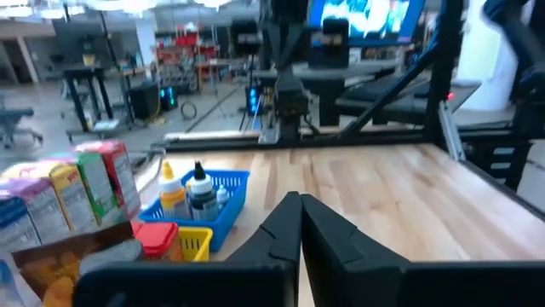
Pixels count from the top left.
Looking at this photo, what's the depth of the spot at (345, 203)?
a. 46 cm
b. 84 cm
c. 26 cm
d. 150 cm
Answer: a
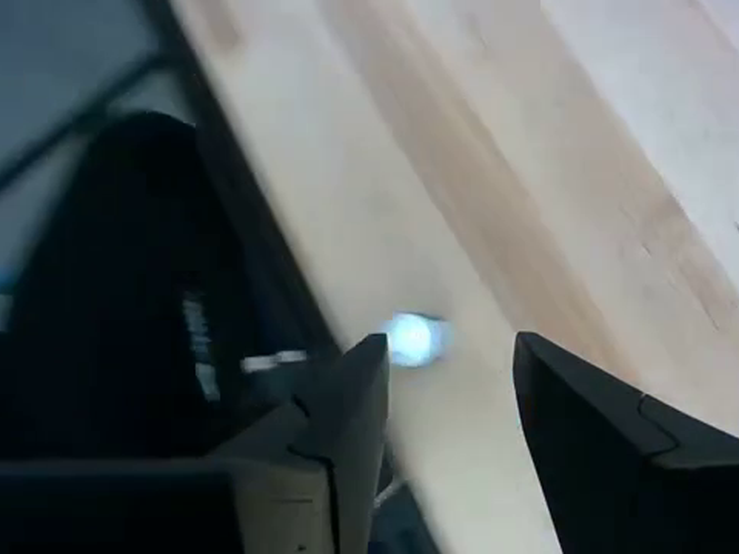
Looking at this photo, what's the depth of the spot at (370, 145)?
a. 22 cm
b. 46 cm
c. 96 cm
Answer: a
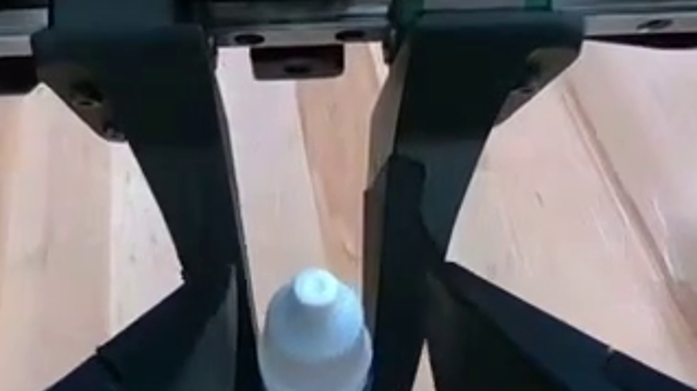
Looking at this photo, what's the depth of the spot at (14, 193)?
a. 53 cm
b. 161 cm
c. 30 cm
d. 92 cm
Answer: c
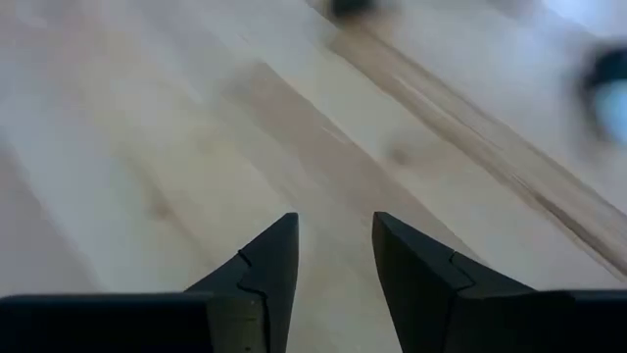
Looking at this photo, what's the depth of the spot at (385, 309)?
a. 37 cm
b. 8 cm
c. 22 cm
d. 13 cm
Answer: d
